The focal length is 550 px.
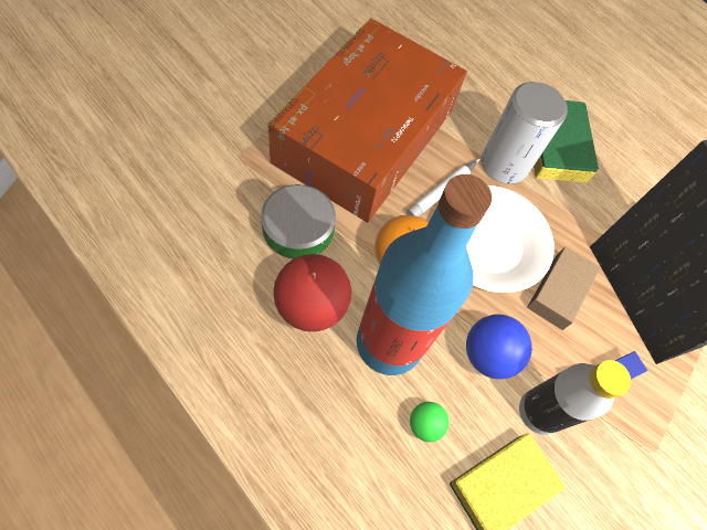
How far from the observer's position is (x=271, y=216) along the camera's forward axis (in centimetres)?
62.0

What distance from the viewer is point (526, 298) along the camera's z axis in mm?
647

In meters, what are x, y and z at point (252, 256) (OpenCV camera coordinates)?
(-0.116, -0.010, 0.636)

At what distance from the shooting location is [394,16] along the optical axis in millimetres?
832

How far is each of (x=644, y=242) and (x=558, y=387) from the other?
0.21m

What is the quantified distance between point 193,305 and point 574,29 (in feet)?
2.35

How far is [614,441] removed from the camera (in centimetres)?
58.6

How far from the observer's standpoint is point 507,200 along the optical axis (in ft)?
2.25

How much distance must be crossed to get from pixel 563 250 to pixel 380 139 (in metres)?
0.25

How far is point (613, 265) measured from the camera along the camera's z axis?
652 millimetres

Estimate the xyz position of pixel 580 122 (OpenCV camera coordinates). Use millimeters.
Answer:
(307, -193, 736)

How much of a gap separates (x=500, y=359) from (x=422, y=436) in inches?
4.31

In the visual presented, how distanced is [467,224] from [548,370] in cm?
33.8

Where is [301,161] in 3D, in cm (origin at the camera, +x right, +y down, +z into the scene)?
(-6.1, -12.1, 64.7)

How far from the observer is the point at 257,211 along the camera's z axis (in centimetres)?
66.3

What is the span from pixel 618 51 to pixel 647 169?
0.733 feet

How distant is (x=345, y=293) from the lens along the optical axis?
1.843 feet

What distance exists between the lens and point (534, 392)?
56.1 cm
